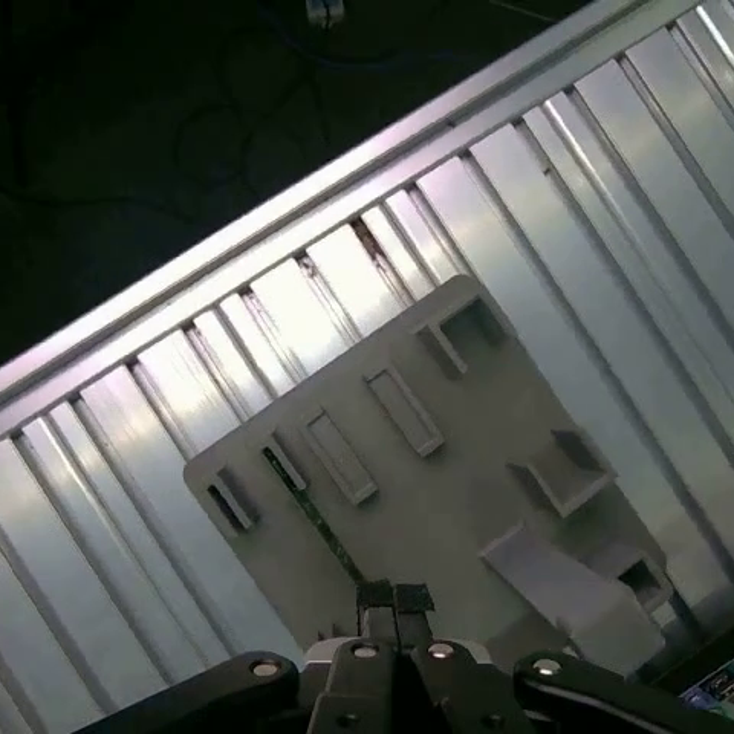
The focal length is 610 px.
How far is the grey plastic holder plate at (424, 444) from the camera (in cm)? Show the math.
True size ≈ 20.5 cm
Edges: (279, 612), (566, 414)
Size in pixels = √((566 - 279)² + (612 - 414)²) = 349 px
Distance from the camera = focal length · true size / size in pixels = 610 · 20.5 / 349 = 35.8 cm
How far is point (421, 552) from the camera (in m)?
0.35
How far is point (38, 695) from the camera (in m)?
0.35
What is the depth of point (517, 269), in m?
0.37
